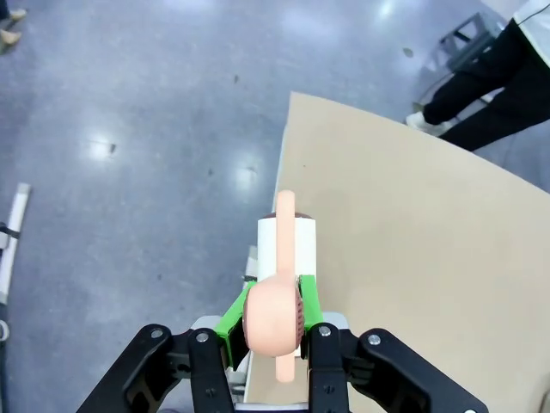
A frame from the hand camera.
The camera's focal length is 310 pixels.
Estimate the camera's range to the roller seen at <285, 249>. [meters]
Its depth is about 0.165 m.
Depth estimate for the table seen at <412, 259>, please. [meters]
The table seen at <412, 259> sits about 0.312 m away.
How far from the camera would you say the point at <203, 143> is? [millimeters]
Approximately 1208 mm.
